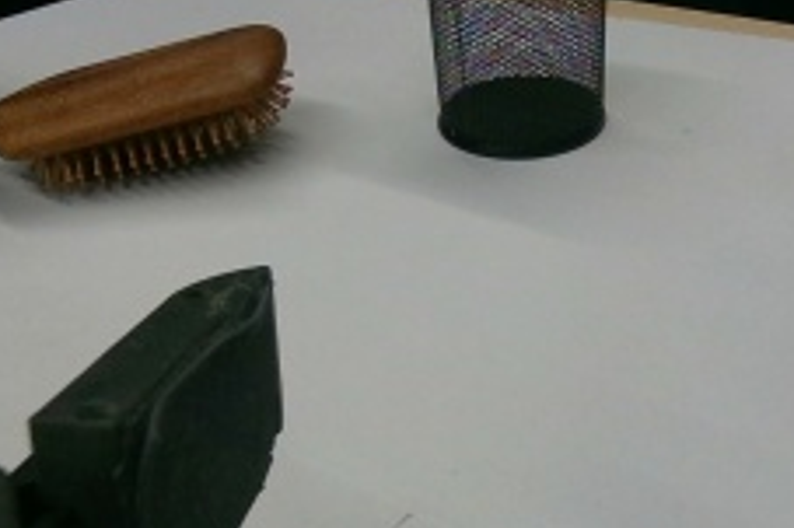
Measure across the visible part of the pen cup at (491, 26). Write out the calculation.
Actual size ≈ 7.4 cm
Edge pixels: (431, 26), (603, 26)
Size in the image = 603 − 431 = 172 px
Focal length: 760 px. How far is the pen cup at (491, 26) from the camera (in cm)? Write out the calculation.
Distance from the camera = focal length × actual size ÷ size in the image = 760 × 7.4 ÷ 172 = 32.7 cm
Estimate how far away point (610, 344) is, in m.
0.246
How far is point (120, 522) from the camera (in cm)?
6.2
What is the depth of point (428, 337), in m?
0.253
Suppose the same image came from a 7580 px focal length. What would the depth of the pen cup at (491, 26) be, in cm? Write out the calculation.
Distance from the camera = focal length × actual size ÷ size in the image = 7580 × 7.4 ÷ 172 = 326.1 cm
